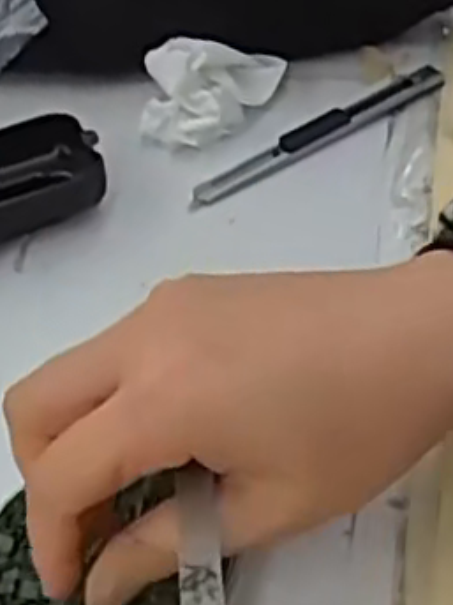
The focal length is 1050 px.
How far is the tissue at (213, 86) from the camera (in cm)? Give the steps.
Edges: (145, 67), (287, 67)
Physical span ≈ 6.2 cm
Span in the image = 287 − 145 = 142 px
Depth = focal length × physical span ÷ span in the image = 1050 × 6.2 ÷ 142 = 45.8 cm
